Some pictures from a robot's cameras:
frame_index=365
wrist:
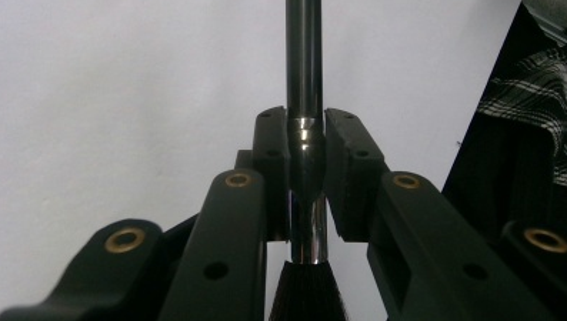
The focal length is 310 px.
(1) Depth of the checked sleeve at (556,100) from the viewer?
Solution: 23.7 centimetres
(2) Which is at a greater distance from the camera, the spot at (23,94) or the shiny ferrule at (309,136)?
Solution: the spot at (23,94)
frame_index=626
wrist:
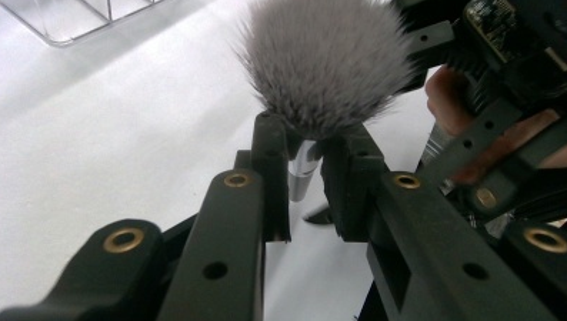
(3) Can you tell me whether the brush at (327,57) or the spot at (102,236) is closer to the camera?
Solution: the spot at (102,236)
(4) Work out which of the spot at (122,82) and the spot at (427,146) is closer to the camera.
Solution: the spot at (122,82)
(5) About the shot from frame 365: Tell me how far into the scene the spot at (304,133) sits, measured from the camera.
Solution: 9.4 centimetres
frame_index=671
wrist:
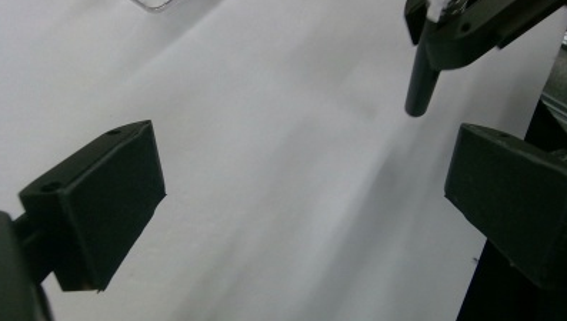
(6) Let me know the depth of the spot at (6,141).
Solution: 17.1 centimetres
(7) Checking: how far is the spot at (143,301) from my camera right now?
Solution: 14.6 centimetres
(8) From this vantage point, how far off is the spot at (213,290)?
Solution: 15.1 centimetres
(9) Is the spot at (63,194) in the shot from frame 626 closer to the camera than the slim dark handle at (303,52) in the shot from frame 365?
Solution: no
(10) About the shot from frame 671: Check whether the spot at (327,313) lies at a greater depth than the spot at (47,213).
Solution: yes
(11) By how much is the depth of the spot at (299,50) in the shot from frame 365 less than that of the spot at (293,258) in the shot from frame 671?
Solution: 6.7 centimetres
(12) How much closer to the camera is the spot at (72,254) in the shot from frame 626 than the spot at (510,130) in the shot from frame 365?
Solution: 9.8 centimetres
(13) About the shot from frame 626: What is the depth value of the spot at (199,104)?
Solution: 22.7 centimetres
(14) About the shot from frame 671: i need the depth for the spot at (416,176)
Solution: 19.2 centimetres
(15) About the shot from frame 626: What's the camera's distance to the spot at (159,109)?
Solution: 21.4 centimetres
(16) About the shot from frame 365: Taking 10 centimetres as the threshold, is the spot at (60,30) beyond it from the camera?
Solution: yes
